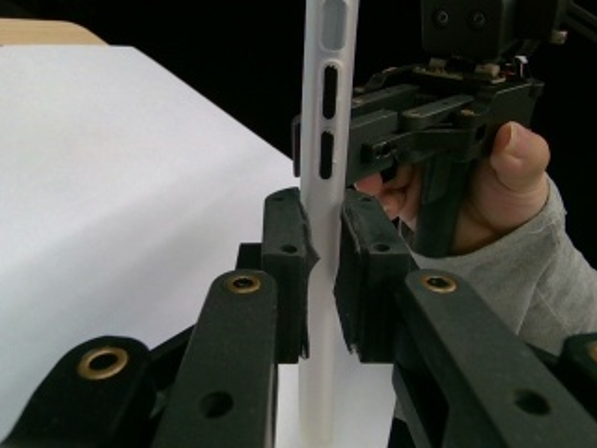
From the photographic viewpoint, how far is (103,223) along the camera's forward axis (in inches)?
12.06

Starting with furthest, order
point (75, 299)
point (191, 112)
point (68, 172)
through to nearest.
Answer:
point (191, 112)
point (68, 172)
point (75, 299)

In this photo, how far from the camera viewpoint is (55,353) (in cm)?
22.1

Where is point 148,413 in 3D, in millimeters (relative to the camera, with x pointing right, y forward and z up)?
(-22, 59, -28)

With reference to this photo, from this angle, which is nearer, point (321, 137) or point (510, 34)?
point (321, 137)

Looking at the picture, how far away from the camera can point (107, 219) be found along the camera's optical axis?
312mm

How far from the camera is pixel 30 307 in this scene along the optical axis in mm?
233

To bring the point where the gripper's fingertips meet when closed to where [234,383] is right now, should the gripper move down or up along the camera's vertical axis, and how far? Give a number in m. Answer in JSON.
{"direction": "down", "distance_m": 0.019}

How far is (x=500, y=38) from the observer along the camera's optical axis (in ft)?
0.611

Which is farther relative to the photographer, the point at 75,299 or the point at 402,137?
the point at 75,299

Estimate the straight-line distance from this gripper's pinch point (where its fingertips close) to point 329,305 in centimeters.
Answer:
2.2

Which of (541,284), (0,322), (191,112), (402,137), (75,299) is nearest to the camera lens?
(402,137)

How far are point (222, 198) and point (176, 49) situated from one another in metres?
0.775

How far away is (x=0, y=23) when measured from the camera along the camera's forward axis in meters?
0.472

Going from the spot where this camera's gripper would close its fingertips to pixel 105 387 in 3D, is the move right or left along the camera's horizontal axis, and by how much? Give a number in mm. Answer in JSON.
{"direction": "left", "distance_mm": 35}

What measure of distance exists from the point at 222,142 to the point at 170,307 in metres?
0.264

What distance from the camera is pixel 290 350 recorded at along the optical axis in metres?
0.083

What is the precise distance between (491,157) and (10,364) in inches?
10.25

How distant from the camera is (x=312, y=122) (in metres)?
0.096

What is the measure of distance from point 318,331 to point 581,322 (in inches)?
10.20

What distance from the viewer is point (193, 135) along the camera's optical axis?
1.540 ft

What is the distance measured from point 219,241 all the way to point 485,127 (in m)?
0.244

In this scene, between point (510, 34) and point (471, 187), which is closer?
point (510, 34)

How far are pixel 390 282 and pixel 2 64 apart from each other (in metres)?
0.458

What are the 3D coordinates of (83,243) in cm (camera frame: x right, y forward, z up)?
(-15.3, 28.4, -1.4)

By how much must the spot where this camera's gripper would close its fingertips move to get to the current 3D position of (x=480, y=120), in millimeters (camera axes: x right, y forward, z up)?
(68, 58, 45)

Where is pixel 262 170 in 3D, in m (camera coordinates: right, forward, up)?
(-0.044, 0.492, 0.065)
